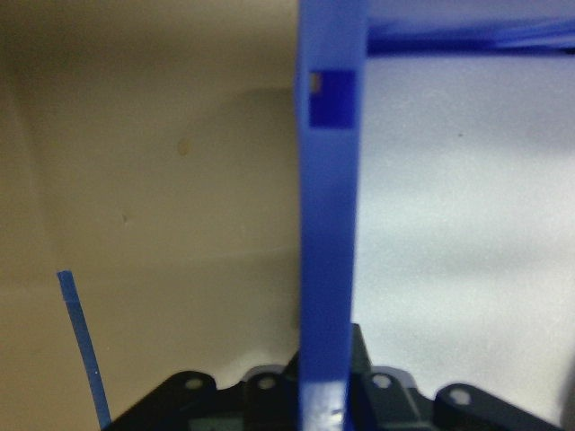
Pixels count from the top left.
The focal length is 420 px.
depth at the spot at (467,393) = 10.4 centimeters
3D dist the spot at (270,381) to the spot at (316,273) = 3.9 centimeters
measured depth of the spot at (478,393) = 10.5 centimeters
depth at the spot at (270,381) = 11.6 centimeters
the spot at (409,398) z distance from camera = 10.6 centimeters
